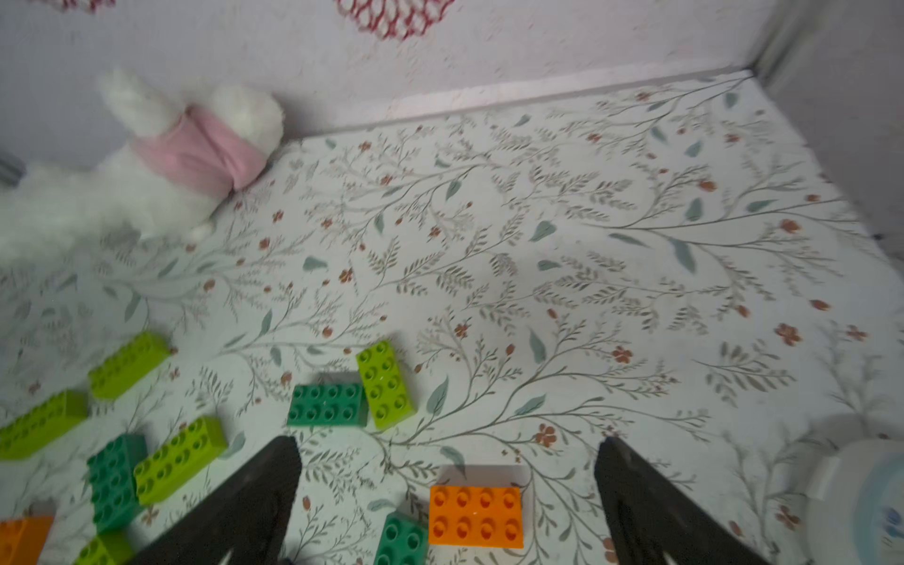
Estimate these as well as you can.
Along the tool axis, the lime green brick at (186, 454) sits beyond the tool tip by 11.6 centimetres.
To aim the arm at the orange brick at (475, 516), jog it 1.8 centimetres to the right and 15.1 centimetres down.
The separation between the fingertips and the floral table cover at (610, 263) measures 27.8 centimetres.
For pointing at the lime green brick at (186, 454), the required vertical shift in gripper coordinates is down.
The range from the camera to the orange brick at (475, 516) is 22.1 centimetres.
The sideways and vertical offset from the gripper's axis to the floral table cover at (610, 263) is 15.8 centimetres to the right and 4.2 centimetres down.
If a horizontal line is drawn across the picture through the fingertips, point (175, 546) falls below it.
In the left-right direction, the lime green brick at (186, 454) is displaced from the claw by 22.8 centimetres to the left.
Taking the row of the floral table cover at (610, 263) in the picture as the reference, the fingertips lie below it.
